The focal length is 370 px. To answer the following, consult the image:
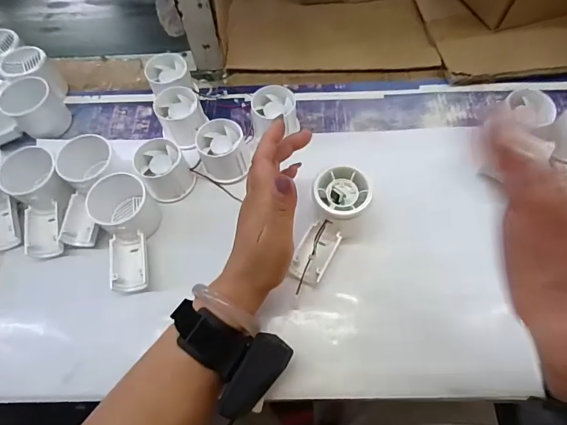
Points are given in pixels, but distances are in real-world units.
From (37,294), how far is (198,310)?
0.816 feet

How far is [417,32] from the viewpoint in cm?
51.6

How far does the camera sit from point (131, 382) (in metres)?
0.30

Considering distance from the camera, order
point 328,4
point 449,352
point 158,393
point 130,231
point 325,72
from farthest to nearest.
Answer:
point 328,4, point 325,72, point 130,231, point 449,352, point 158,393

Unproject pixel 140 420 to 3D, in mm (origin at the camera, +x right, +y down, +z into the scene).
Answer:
(-113, 165, 292)

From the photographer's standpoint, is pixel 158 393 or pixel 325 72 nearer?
pixel 158 393

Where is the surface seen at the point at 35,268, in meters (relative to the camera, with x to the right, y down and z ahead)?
(-0.288, 0.065, 0.431)

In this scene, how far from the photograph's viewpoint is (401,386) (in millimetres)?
345

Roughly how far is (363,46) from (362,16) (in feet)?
0.18

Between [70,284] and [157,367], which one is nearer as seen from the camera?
[157,367]

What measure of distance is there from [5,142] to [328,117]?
0.39 metres

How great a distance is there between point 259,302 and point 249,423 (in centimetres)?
31.6

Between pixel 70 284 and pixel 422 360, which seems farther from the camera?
pixel 70 284

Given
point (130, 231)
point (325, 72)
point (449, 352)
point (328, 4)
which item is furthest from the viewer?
point (328, 4)

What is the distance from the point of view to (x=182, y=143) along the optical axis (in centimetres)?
43.5

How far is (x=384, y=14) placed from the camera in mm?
538

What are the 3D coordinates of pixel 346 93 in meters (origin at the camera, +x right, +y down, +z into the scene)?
(0.083, -0.155, 0.483)

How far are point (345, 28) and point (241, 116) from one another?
0.22m

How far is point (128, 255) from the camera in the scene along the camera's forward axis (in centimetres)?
38.9

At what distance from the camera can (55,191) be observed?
396 mm

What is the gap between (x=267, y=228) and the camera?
285 millimetres

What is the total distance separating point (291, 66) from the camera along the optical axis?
52.3 cm

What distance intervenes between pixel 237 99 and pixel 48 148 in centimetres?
24.4
